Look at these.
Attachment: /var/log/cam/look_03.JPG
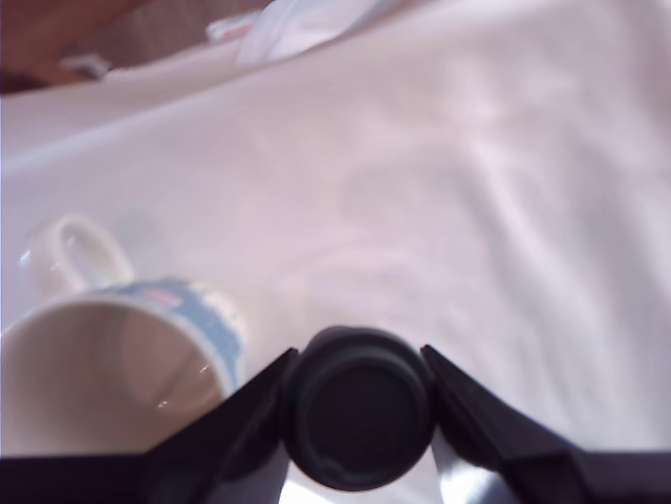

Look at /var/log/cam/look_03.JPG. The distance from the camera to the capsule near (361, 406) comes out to 9.8 cm.
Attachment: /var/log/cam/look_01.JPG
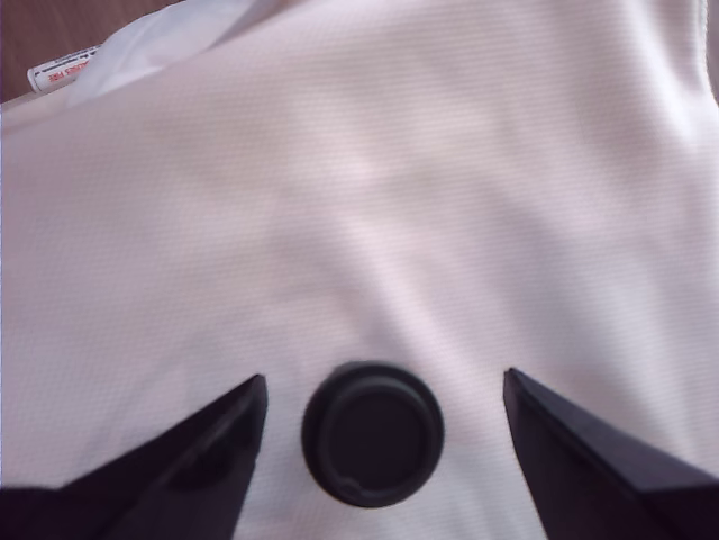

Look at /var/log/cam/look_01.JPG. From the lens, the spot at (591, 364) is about 17.4 cm away.
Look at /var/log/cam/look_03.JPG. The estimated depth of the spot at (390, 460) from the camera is 9.9 cm.
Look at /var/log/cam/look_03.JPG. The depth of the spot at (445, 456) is 10.4 cm.
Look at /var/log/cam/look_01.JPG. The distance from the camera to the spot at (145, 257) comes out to 14.4 cm.
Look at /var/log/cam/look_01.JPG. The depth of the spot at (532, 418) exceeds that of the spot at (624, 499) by 3.1 cm.
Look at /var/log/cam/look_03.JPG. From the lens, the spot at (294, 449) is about 9.9 cm away.
